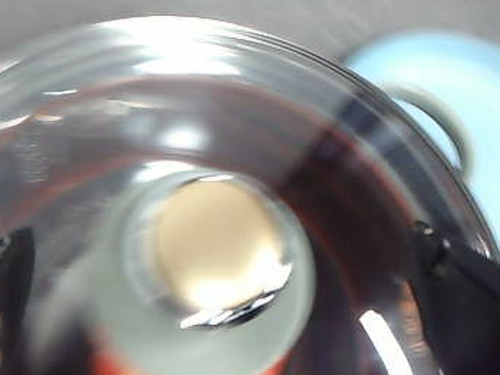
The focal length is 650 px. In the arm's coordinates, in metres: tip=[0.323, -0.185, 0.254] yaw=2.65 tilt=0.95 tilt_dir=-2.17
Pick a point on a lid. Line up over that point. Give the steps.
Lid: pixel (257, 336)
Going straight down, the gripper lands at: (195, 321)
Offset right in the image ≈ 0.020 m
Offset up in the image ≈ 0.001 m
Image right, in the arm's axes = (cos(yaw), sin(yaw)) = (cos(2.65), sin(2.65)) = (-0.882, 0.472)
Image up, in the arm's axes = (-sin(yaw), cos(yaw)) = (-0.472, -0.882)
Move = offset right × image right + offset up × image up = 0.020 × (-0.882, 0.472) + 0.001 × (-0.472, -0.882) = (-0.018, 0.009) m
Goal = tip + move = (0.323, -0.185) + (-0.018, 0.009) = (0.305, -0.176) m
Distance to move = √((-0.018)² + 0.009²) = 0.02012 m
Lined up to begin with (within 0.02 m)? 0.02012 ≥ 0.02, so no
